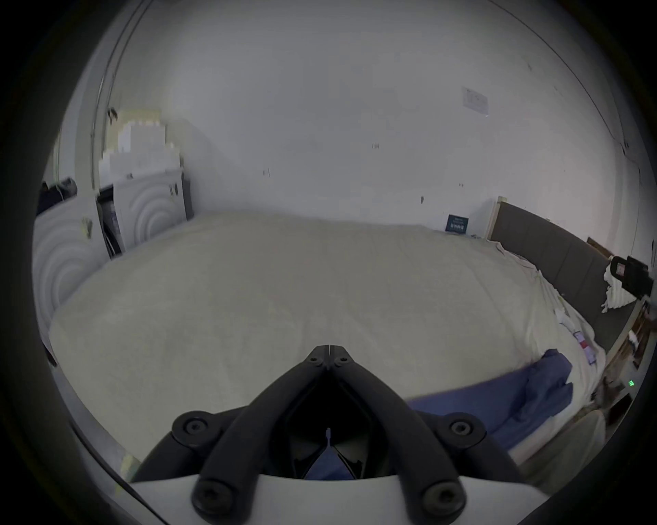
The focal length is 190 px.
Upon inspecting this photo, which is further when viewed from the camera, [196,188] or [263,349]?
[196,188]

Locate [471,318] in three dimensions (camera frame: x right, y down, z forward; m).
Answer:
(0.380, 0.147, 0.414)

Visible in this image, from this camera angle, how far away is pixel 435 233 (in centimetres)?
101.7

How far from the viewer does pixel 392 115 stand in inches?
34.07

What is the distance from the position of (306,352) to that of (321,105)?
1195mm

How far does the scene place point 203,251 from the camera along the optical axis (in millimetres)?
611

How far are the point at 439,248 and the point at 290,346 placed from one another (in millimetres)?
790

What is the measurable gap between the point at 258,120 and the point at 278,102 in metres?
0.16

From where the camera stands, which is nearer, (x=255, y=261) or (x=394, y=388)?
(x=394, y=388)

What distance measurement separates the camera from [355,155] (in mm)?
1000

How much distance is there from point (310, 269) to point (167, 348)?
42.3 centimetres

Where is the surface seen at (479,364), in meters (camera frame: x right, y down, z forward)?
(0.317, 0.215, 0.291)

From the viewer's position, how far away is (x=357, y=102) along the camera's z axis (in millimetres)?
847

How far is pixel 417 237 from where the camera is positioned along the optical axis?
0.92 meters

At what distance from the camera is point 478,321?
0.40 meters

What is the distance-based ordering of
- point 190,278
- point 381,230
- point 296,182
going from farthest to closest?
point 296,182, point 381,230, point 190,278

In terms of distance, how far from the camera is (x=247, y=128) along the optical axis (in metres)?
0.94

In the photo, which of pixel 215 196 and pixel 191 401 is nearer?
pixel 191 401

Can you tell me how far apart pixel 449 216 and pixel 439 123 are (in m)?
0.61

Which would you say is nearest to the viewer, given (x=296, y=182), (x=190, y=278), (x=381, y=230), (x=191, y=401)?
(x=191, y=401)

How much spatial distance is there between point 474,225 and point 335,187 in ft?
3.34

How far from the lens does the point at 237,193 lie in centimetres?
113.7

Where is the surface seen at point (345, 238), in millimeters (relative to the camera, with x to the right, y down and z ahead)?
(67, -103, 814)
